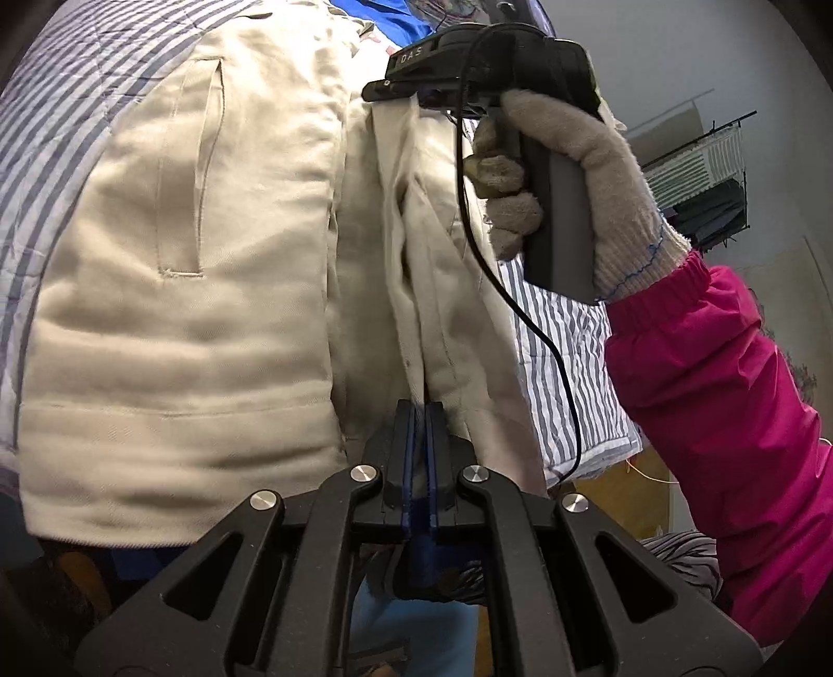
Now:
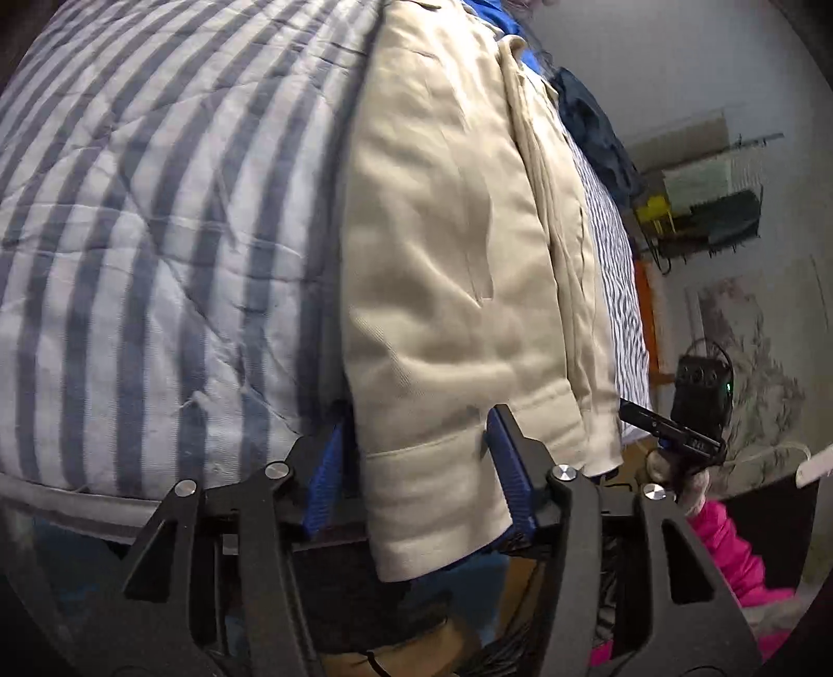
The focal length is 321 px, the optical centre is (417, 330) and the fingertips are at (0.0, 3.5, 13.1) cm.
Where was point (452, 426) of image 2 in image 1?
[62, 393]
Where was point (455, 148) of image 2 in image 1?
[175, 129]
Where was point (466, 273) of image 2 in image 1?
[152, 245]
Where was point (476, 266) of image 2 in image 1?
[167, 239]
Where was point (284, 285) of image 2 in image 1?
[30, 279]
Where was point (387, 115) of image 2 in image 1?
[131, 124]
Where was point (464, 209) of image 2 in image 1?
[156, 181]
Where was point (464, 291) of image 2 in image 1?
[137, 262]
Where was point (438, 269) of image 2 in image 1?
[102, 240]
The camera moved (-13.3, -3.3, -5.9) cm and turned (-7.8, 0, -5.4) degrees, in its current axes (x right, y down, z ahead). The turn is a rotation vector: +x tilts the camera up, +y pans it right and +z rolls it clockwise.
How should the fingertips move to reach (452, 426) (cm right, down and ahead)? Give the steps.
In image 1: (62, 393)
Lens distortion: too large to triangulate
Depth ≈ 11.6 cm
Right of the camera = (x - centre x) × depth / focal length = (452 - 417) × 11.6 / 321 = 1.3 cm
Down from the camera = (y - centre y) × depth / focal length = (426 - 330) × 11.6 / 321 = 3.5 cm
From the fingertips = (right, down, depth) - fingertips = (1.3, 3.5, 11.6) - (0.0, 3.5, 13.1) = (1.3, 0.0, -1.5) cm
Between the fingers? yes
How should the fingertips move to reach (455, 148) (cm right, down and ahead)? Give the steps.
In image 1: (175, 129)
Lens distortion: too large to triangulate
Depth ≈ 14.7 cm
Right of the camera ≈ 2.0 cm
Down from the camera ≈ -9.5 cm
From the fingertips = (right, down, depth) - fingertips = (2.0, -9.5, 14.7) - (0.0, 3.5, 13.1) = (2.0, -13.0, 1.6) cm
Between the fingers? no
